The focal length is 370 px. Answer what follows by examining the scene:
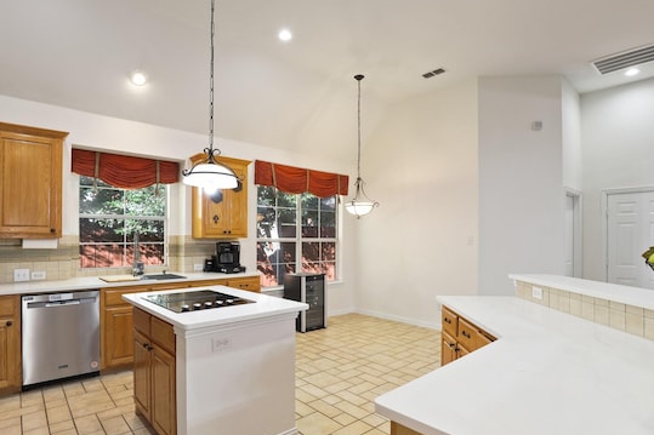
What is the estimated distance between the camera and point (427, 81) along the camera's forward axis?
527 centimetres

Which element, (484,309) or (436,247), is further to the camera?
(436,247)

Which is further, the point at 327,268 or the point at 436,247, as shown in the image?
the point at 327,268

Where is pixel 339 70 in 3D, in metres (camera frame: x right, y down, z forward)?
(0.15, -1.89, 4.83)

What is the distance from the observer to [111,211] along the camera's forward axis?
4.35 meters

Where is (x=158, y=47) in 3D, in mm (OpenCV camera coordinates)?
(-1751, -1751, 3782)

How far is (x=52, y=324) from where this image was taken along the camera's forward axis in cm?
317

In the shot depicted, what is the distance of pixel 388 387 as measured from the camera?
3.35 meters

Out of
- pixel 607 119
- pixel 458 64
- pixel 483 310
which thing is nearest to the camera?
pixel 483 310

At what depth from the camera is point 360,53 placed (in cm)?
441

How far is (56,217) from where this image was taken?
3.54m

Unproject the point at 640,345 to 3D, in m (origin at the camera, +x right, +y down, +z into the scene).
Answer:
(1.42, 0.59, 1.71)

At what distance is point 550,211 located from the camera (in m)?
4.93

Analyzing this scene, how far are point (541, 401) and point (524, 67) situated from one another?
4859 mm

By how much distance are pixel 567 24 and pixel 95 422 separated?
18.4ft

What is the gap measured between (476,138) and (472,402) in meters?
4.63

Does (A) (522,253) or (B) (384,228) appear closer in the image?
(A) (522,253)

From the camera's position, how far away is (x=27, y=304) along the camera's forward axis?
10.0 feet

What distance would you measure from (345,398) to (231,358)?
57.7 inches

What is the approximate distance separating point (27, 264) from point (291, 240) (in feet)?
11.5

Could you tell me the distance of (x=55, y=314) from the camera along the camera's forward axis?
10.5 feet

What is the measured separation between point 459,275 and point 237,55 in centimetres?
408

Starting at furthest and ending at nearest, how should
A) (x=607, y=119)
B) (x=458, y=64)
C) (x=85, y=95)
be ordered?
1. (x=607, y=119)
2. (x=458, y=64)
3. (x=85, y=95)
